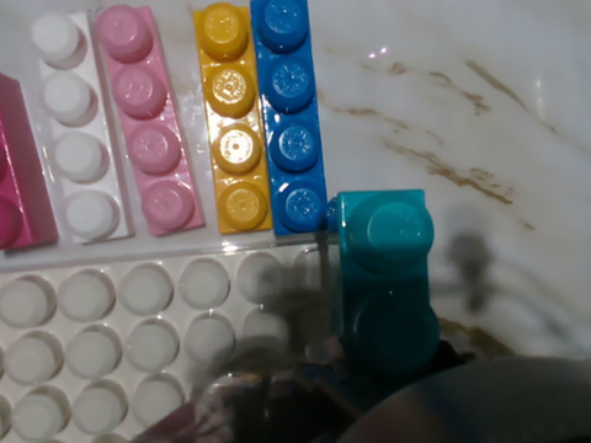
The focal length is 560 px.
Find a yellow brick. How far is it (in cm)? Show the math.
Location: (222, 22)
Opposite edges: (207, 120), (259, 114)
Apparent span = √((259 − 207)² + (120 − 114)²) = 52 px
True span ≈ 3.0 cm
Depth = focal length × true span / apparent span = 560 × 3.0 / 52 = 32.3 cm
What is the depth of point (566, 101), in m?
0.35
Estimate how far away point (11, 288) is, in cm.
29.3
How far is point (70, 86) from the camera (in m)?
0.29
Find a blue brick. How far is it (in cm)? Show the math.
Location: (301, 121)
Opposite edges: (264, 118), (317, 112)
Apparent span = √((317 − 264)² + (118 − 112)²) = 53 px
True span ≈ 2.8 cm
Depth = focal length × true span / apparent span = 560 × 2.8 / 53 = 29.6 cm
